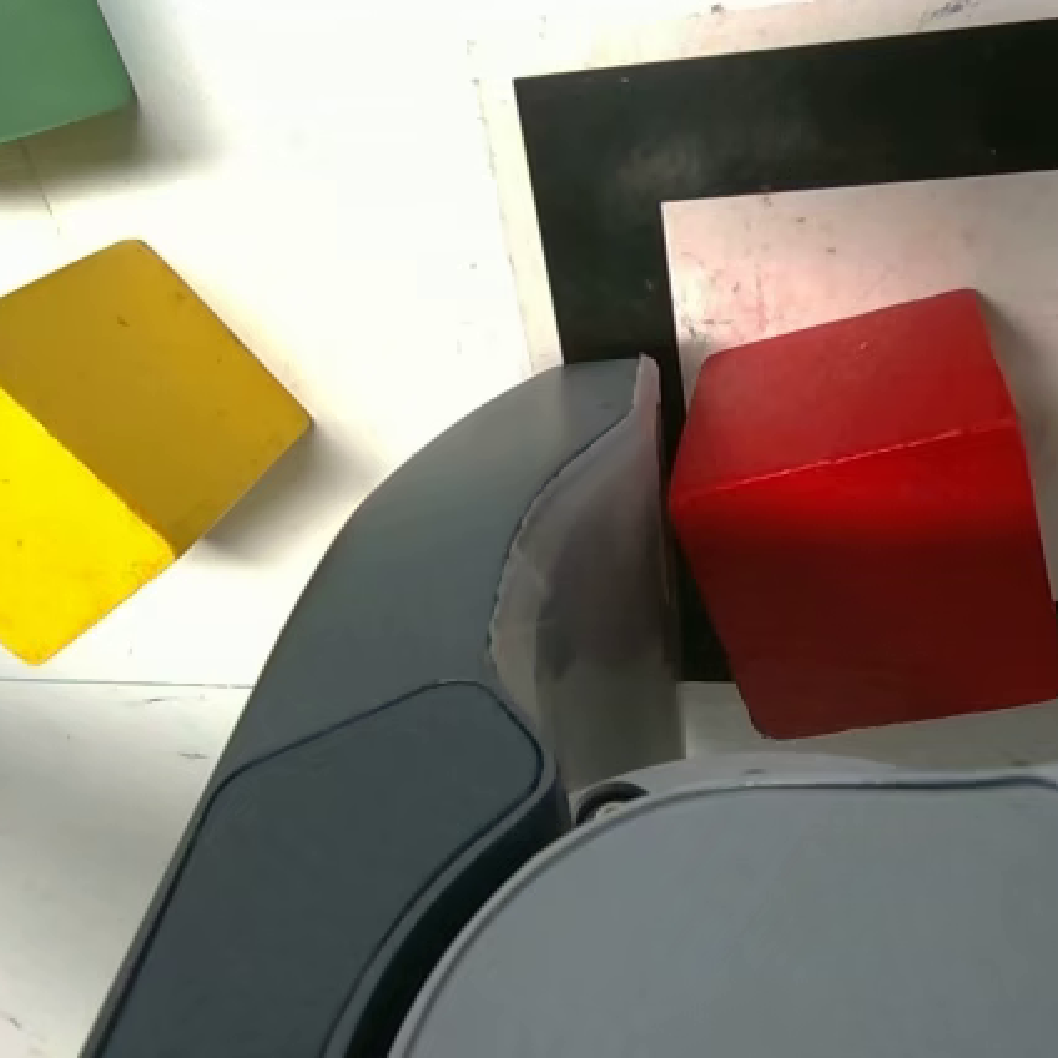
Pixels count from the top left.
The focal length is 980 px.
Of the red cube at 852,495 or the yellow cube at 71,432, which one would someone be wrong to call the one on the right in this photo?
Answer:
the yellow cube
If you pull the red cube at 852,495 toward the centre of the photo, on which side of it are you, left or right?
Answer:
left
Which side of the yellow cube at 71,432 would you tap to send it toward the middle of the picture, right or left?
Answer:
left
